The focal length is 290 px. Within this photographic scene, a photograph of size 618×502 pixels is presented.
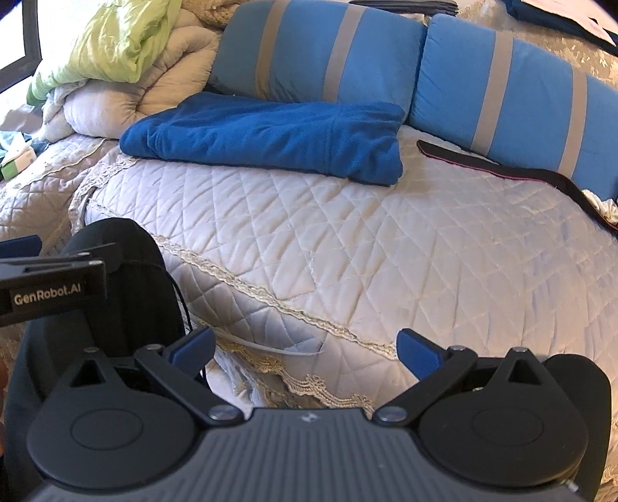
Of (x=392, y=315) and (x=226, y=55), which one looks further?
(x=226, y=55)

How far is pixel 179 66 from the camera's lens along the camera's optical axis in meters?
0.590

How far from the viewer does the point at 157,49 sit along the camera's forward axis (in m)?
0.467

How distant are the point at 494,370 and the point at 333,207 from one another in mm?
325

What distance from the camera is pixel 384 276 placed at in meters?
0.302

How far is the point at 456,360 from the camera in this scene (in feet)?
0.261

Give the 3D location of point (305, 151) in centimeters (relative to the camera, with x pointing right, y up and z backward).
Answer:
(-0.6, 16.5, -41.1)

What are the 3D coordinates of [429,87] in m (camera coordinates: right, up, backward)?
(0.280, 0.407, -0.541)

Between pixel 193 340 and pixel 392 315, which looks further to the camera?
pixel 392 315

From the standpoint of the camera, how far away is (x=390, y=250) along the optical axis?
330mm

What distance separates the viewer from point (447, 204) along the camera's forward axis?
402 mm

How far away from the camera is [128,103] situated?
1.684 ft

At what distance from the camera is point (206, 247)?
1.086 ft

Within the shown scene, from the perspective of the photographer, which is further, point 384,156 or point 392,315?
point 384,156

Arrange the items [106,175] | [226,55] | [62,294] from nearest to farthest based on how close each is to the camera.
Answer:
[62,294], [106,175], [226,55]

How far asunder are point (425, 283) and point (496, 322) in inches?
3.73

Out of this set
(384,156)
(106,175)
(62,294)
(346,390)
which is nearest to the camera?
(62,294)

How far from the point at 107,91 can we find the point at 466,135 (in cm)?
84.9

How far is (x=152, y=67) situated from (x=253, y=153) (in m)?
0.451

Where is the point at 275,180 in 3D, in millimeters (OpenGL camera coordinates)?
(-51, 123, -423)

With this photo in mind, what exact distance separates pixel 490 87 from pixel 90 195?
880mm

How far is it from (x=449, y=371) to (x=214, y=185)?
41.7 cm

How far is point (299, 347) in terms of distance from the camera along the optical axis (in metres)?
0.280
